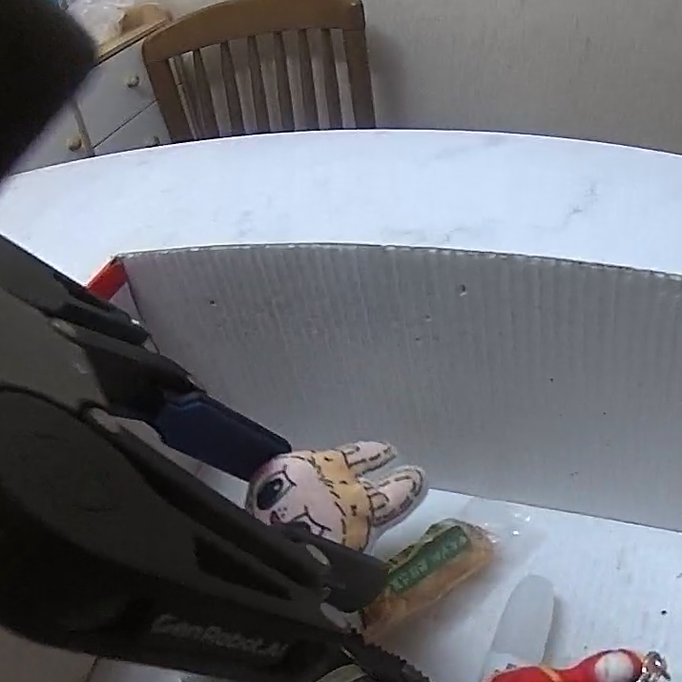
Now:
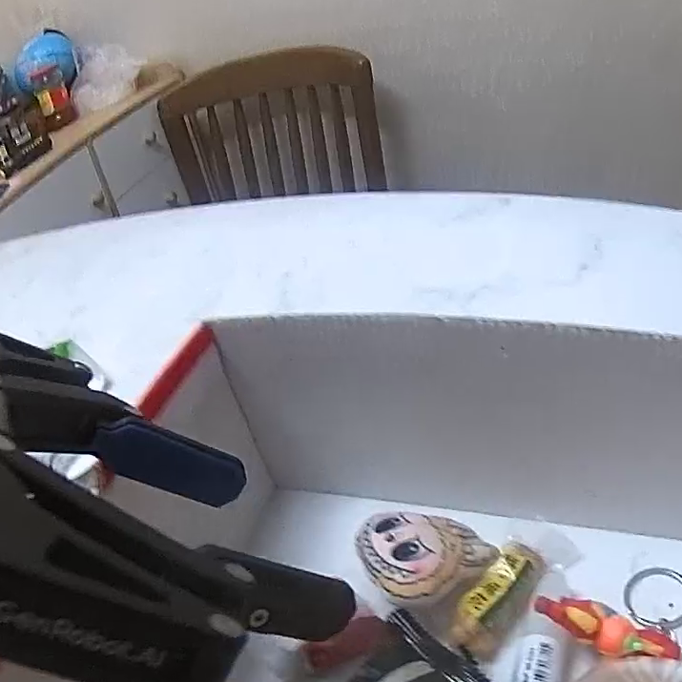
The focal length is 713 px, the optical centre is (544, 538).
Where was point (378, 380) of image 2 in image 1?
[313, 325]
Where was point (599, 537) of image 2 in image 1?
[577, 524]
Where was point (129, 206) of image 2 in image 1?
[105, 150]
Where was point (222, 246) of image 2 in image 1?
[184, 186]
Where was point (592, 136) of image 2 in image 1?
[595, 89]
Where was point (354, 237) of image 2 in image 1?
[324, 176]
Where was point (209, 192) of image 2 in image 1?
[193, 136]
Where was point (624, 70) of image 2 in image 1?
[631, 21]
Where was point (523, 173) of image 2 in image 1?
[520, 125]
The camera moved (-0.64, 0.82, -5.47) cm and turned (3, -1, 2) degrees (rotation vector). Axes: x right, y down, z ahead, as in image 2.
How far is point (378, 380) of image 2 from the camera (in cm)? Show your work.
Same point in image 1: (313, 325)
Lens distortion: too large to triangulate
Estimated depth ≈ 27.3 cm
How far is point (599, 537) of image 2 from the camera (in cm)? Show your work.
Same point in image 1: (577, 524)
Lens distortion: small
With the camera's turn undone = (577, 524) rotated by (-3, 1, -2) degrees = (590, 560)
Shift in y = 560 - 537 = 23 px
Pixels from centre = 560 - 538 = 22 px
Depth = (focal length · move down - pixels from centre · move ahead) / shift = (713 · 0.82 - 22 · (-5.47)) / 23 = (584.66 - (-120.34)) / 23 = 705 / 23 = 30.7 cm
